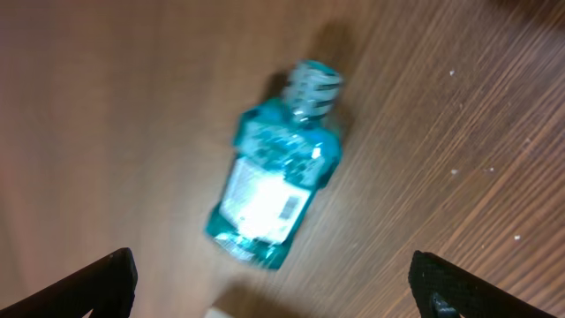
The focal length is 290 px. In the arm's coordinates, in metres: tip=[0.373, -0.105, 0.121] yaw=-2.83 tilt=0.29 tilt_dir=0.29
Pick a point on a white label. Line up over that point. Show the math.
White label: at (263, 202)
Where the gripper would land: (326, 150)
Error right in the image ≈ -0.042 m
Error up in the image ≈ -0.044 m
Image right, in the arm's axes = (cos(yaw), sin(yaw)) = (cos(-2.83), sin(-2.83)) = (-0.952, -0.307)
Image up, in the arm's axes = (-sin(yaw), cos(yaw)) = (0.307, -0.952)
Move = error right * image right + error up * image up = -0.042 * (-0.952, -0.307) + (-0.044) * (0.307, -0.952) = (0.026, 0.055) m
New position = tip + move = (0.373, -0.105) + (0.026, 0.055) = (0.399, -0.050) m
Length of the move = sqrt(0.026^2 + 0.055^2) = 0.061 m
Already lined up (within 0.02 m)? 0.061 >= 0.02, so no
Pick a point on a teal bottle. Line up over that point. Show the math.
Teal bottle: at (287, 158)
Where the gripper would land: (326, 150)
Error right in the image ≈ -0.024 m
Error up in the image ≈ -0.007 m
Image right, in the arm's axes = (cos(yaw), sin(yaw)) = (cos(-2.83), sin(-2.83)) = (-0.952, -0.307)
Image up, in the arm's axes = (-sin(yaw), cos(yaw)) = (0.307, -0.952)
Move = error right * image right + error up * image up = -0.024 * (-0.952, -0.307) + (-0.007) * (0.307, -0.952) = (0.021, 0.014) m
New position = tip + move = (0.373, -0.105) + (0.021, 0.014) = (0.394, -0.091) m
Length of the move = sqrt(0.021^2 + 0.014^2) = 0.025 m
Already lined up (within 0.02 m)? 0.025 >= 0.02, so no
